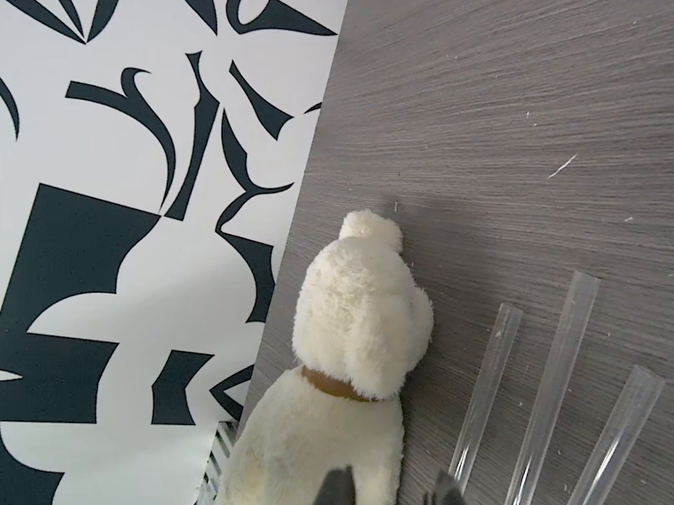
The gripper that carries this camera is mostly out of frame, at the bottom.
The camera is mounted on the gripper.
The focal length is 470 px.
How far in front of the tool tip does the plush dog at x=324, y=421 sit along the approach axis, ignoring sideways offset, in cm? -> 17.5
Checking alignment with the plush dog at x=324, y=421: does the arm go left or right? -> left
Is the test tube at x=585, y=283 found on the right side of the jaws from the camera's view? -> Yes.
Report the distance the test tube at x=585, y=283 lies ahead of the fingertips along the gripper's heading. Give it in cm. -> 18.6
